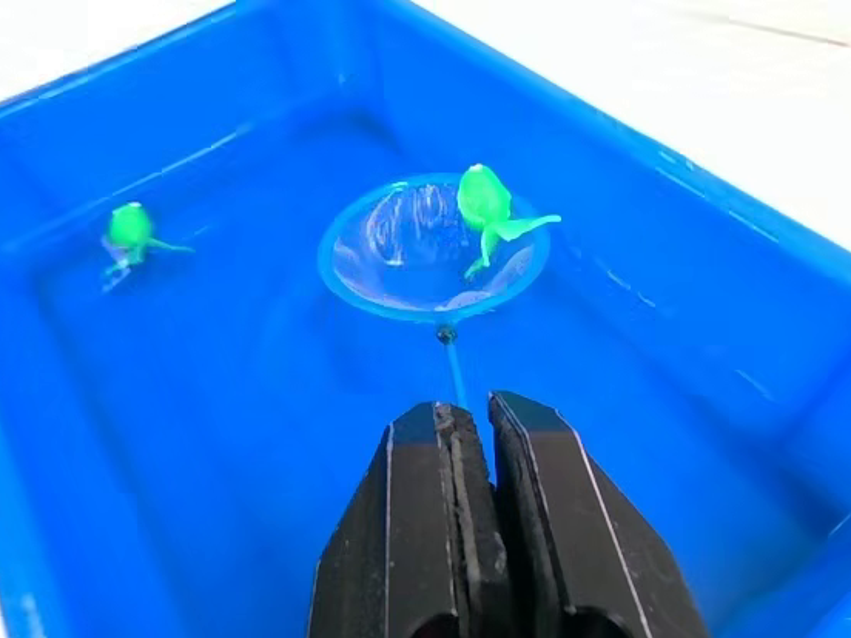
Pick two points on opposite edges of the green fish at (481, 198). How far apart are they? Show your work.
Actual size ≈ 2.3 cm
Endpoints: (465, 173), (509, 240)
Size in pixels = √((509 − 465)² + (240 − 173)²) = 80 px
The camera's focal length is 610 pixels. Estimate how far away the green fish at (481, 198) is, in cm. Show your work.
Distance = focal length × actual size / size in pixels = 610 × 2.3 / 80 = 17.5 cm
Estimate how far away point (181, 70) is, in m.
0.245
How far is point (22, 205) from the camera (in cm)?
24.0
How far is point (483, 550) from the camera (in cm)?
6.4
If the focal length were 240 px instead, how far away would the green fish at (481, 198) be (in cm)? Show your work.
Distance = focal length × actual size / size in pixels = 240 × 2.3 / 80 = 6.9 cm
